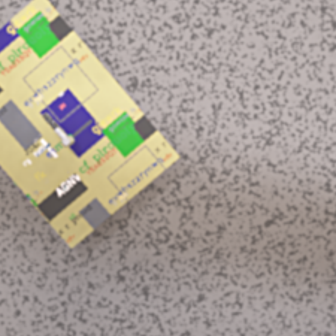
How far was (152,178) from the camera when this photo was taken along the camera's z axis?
0.355m

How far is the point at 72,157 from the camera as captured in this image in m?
0.359

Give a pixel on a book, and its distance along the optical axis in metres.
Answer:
(78, 104), 0.357 metres

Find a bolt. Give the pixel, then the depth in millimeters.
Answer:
(58,130), 352 millimeters

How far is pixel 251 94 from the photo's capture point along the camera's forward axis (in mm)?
356

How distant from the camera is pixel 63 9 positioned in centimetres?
36.4

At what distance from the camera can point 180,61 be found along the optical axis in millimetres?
359

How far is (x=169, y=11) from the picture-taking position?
0.358 meters

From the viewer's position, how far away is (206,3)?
35.6 cm

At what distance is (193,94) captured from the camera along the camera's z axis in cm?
35.9
